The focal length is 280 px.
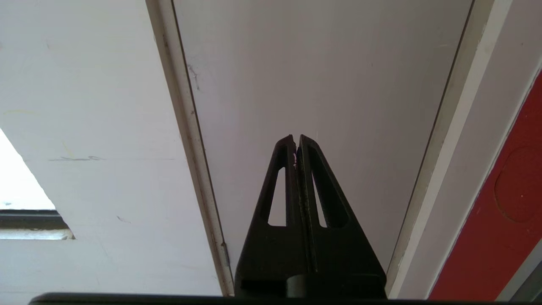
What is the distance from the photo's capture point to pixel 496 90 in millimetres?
501

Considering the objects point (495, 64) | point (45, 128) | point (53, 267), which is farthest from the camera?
point (53, 267)

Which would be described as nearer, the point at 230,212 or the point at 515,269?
the point at 515,269

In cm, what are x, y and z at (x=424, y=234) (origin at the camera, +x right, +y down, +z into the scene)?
(39.6, 20.6, 72.1)

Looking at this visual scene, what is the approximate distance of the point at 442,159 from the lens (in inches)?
24.09

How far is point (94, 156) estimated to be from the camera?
2.133ft

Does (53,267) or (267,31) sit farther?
(53,267)

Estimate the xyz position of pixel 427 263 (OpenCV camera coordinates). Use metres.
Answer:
(0.440, 0.305, 0.782)

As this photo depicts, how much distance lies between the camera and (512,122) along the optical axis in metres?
0.526

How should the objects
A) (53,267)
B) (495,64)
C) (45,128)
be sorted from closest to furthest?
(495,64)
(45,128)
(53,267)

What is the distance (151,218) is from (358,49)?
26.22 inches

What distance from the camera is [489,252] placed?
591mm

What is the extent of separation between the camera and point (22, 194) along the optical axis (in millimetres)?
862

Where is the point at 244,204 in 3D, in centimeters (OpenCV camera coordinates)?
(-7.8, 13.2, 75.0)

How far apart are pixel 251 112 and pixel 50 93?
1.377 feet

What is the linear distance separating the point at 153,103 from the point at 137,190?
260 millimetres

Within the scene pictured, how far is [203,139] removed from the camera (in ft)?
2.100

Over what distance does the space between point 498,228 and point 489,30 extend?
0.387 metres

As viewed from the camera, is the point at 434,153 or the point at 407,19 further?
the point at 434,153

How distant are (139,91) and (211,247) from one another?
0.495 meters

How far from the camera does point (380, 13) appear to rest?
475 mm

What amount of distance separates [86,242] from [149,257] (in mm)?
197

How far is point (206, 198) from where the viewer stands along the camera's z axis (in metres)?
0.742
